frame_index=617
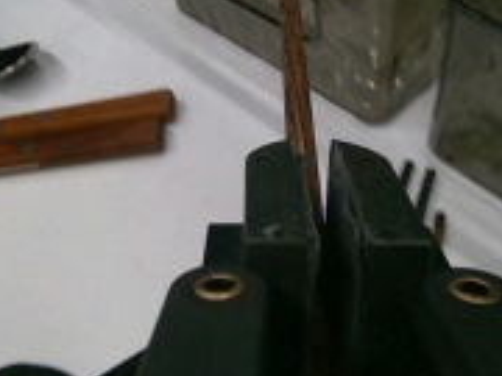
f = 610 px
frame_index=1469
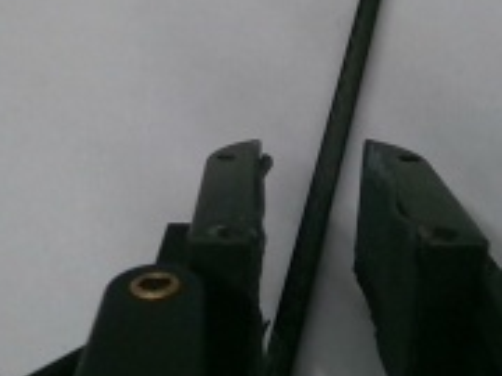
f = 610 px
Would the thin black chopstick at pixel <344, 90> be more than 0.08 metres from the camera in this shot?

yes

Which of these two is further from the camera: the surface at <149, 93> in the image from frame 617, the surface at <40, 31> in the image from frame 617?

the surface at <40, 31> in the image from frame 617

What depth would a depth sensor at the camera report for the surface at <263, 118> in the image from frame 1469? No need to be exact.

0.13 metres

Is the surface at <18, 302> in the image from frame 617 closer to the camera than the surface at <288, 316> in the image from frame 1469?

no

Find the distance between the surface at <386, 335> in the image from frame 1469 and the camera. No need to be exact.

0.08 metres

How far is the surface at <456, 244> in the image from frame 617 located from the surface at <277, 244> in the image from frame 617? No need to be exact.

0.17 metres

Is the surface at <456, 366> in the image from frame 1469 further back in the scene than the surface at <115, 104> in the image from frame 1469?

no

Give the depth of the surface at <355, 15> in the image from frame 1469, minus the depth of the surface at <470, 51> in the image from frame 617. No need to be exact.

-0.07 metres

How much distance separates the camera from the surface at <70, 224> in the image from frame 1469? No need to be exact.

0.13 metres

